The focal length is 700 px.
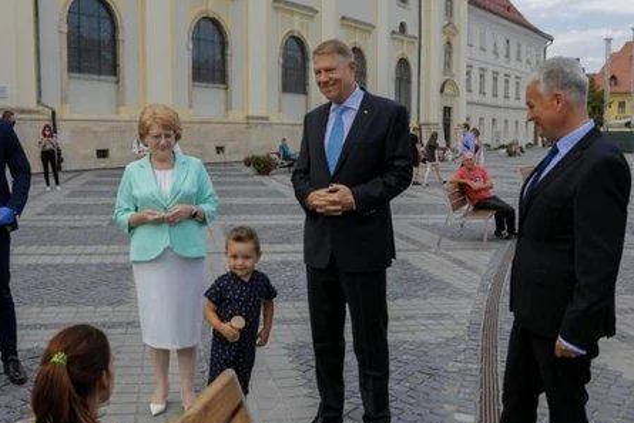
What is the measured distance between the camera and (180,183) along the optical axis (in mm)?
3935

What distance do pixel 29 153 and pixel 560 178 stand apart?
69.3ft

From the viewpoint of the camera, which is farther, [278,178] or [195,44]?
[195,44]

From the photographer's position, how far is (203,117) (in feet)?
90.6

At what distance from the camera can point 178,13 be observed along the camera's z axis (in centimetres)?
2607

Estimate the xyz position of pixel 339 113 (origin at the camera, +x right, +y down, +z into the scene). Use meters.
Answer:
(0.11, -0.50, 3.63)

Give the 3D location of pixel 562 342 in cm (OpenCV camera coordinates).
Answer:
(90, 49, 272)

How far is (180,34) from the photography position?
26.3m

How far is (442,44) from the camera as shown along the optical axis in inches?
1781

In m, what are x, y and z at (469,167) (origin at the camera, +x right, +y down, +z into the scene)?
(2.39, -0.70, 11.45)

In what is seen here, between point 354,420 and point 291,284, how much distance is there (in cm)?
363

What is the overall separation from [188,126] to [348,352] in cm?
2234

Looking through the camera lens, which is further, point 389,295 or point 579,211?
point 389,295

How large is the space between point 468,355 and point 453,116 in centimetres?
4355

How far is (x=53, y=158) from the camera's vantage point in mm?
16587

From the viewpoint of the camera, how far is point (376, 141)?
3509 mm

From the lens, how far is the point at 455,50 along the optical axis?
47368 mm

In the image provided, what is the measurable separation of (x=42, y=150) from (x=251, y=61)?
14398 millimetres

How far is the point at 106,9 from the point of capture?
78.4 feet

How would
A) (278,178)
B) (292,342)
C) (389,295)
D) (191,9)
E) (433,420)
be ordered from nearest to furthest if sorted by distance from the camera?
(433,420), (292,342), (389,295), (278,178), (191,9)

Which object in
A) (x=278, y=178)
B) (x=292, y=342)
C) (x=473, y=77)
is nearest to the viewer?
(x=292, y=342)

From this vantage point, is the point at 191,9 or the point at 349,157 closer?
the point at 349,157

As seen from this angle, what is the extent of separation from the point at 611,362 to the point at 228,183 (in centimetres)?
1529
